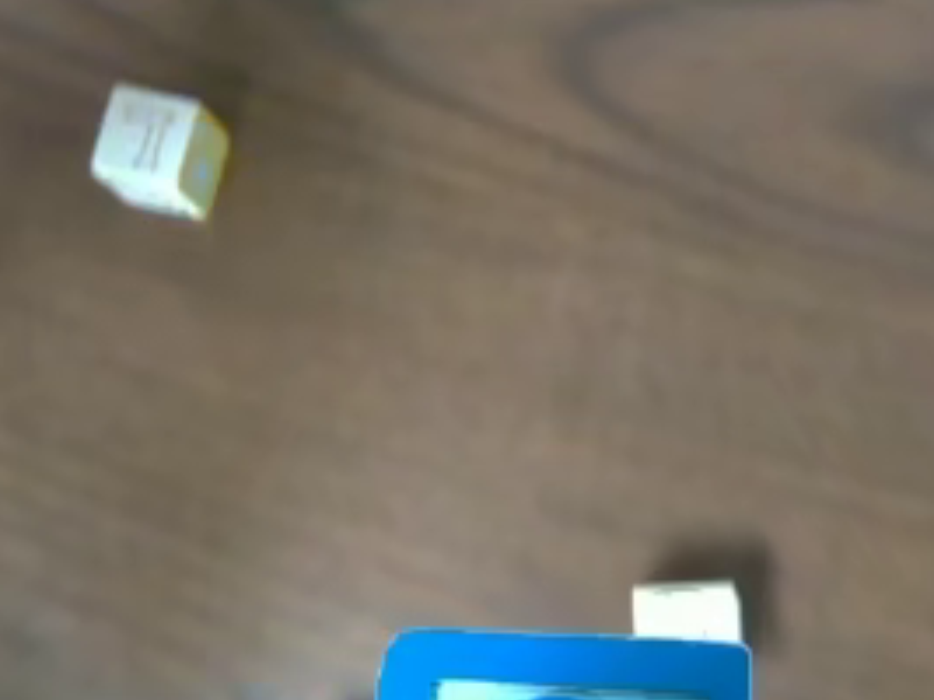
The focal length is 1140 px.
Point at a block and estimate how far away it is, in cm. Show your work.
Position in the image: (166, 141)
Endpoints: (98, 133), (222, 170)
Size in the image = √((222 - 98)² + (170 - 133)²) = 129 px
True size ≈ 4.0 cm
Depth = focal length · true size / size in the image = 1140 · 4.0 / 129 = 35.3 cm
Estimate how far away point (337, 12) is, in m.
0.397
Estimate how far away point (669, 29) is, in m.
0.384
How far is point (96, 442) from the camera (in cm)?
39.2
